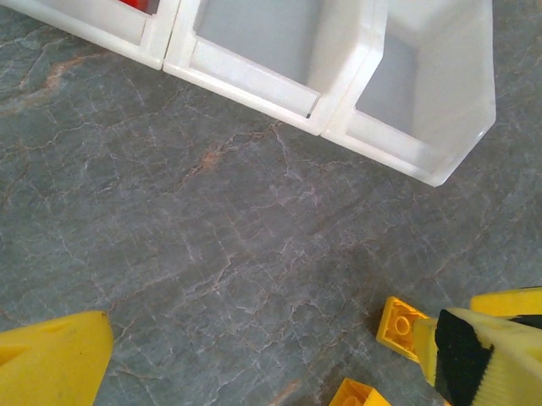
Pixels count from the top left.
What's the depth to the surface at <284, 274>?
24.3cm
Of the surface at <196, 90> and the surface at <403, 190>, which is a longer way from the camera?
The surface at <403, 190>
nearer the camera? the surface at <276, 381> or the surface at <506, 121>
The surface at <276, 381>
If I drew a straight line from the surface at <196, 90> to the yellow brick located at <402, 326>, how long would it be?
23.7cm
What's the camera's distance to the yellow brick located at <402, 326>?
24.9cm
